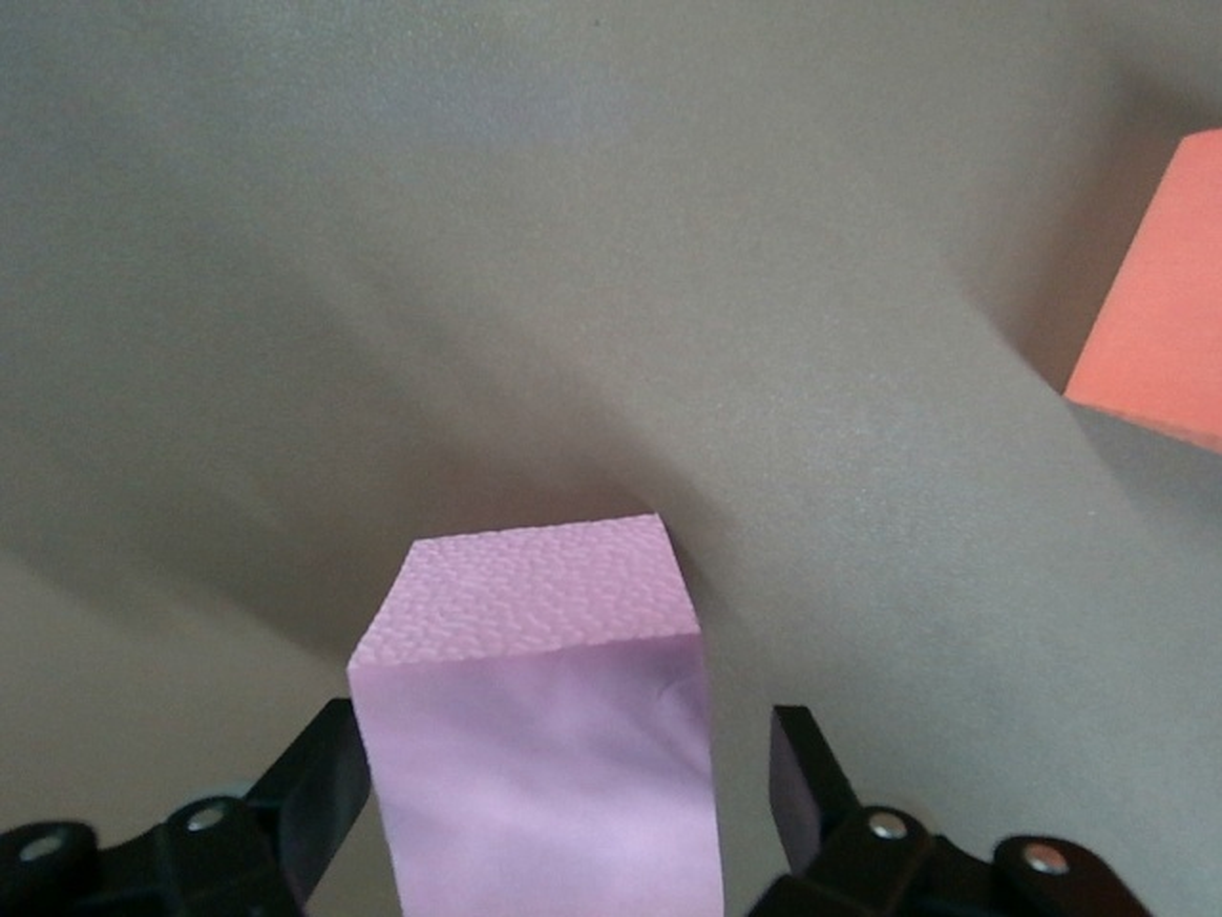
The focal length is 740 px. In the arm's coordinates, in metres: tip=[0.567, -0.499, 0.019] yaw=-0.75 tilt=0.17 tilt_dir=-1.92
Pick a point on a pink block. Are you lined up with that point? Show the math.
Pink block: at (537, 726)
Where the gripper would land: (570, 746)
Error right in the image ~ -0.005 m
Error up in the image ~ 0.028 m
Image right, in the arm's axes = (cos(yaw), sin(yaw)) = (cos(-0.75), sin(-0.75)) = (0.732, -0.682)
Image up, in the arm's axes = (-sin(yaw), cos(yaw)) = (0.682, 0.732)
Move = error right * image right + error up * image up = -0.005 * (0.732, -0.682) + 0.028 * (0.682, 0.732) = (0.015, 0.024) m
Target = tip + move = (0.567, -0.499) + (0.015, 0.024) = (0.582, -0.475) m
Length of the move = sqrt(0.015**2 + 0.024**2) = 0.028 m
Lined up (within 0.02 m)? 0.028 >= 0.02, so no
